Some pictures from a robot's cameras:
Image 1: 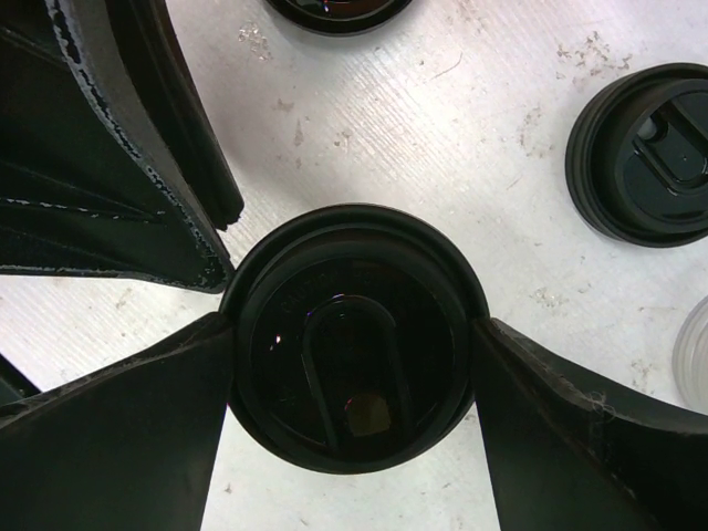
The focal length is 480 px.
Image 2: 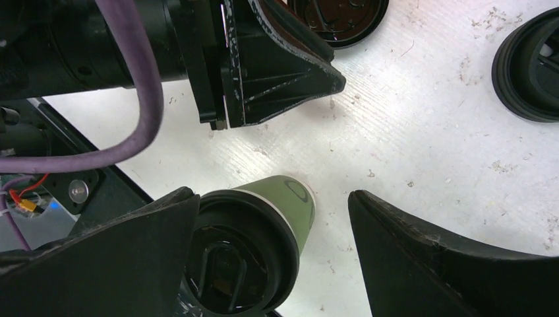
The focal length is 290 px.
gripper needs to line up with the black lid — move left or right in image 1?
Right.
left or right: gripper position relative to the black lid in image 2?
Left.
